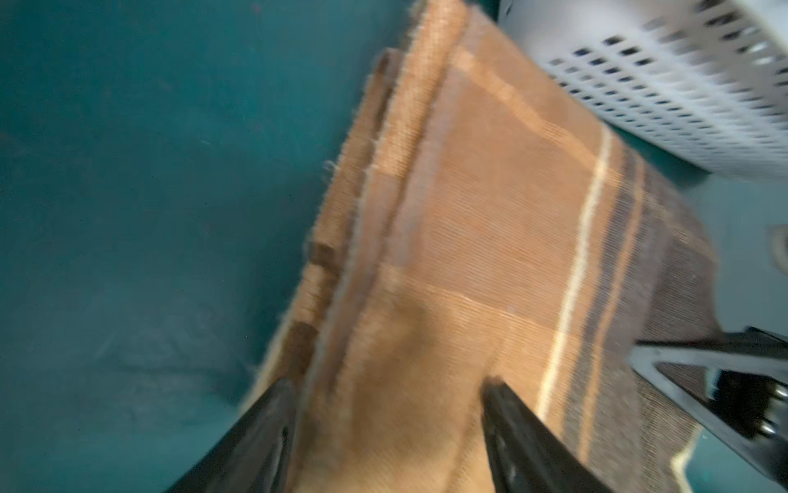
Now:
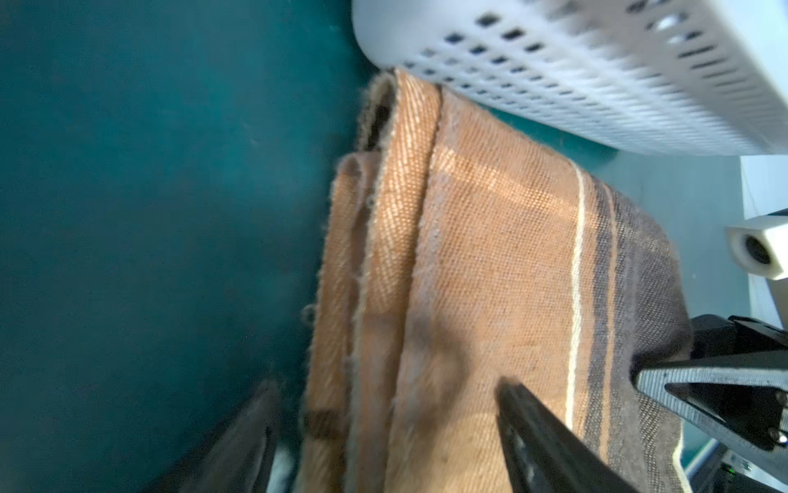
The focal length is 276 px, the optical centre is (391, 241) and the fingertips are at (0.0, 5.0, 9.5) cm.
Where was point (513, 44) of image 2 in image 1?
[627, 59]
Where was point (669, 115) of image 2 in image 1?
[760, 130]
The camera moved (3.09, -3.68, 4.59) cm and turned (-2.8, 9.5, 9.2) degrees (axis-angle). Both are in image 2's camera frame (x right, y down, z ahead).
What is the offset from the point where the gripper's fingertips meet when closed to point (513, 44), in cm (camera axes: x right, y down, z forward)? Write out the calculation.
Same point in image 1: (627, 59)
Lens distortion: small, but non-square pixels can throw off triangulation
Estimated depth ≈ 8.8 cm
Right of the camera ≈ 3.9 cm
Down from the camera ≈ -5.8 cm
Offset = (right, down, depth) - fingertips = (3.9, -5.8, 8.8) - (0.0, 5.0, 9.5) = (3.9, -10.8, -0.7) cm
Between the fingers? no
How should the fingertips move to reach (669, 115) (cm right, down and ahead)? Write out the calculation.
Same point in image 1: (760, 130)
Lens distortion: small, but non-square pixels can throw off triangulation
Estimated depth ≈ 13.7 cm
Right of the camera ≈ 13.9 cm
Down from the camera ≈ -5.9 cm
Offset = (right, down, depth) - fingertips = (13.9, -5.9, 13.7) - (0.0, 5.0, 9.5) = (13.9, -10.9, 4.2) cm
Between the fingers? no
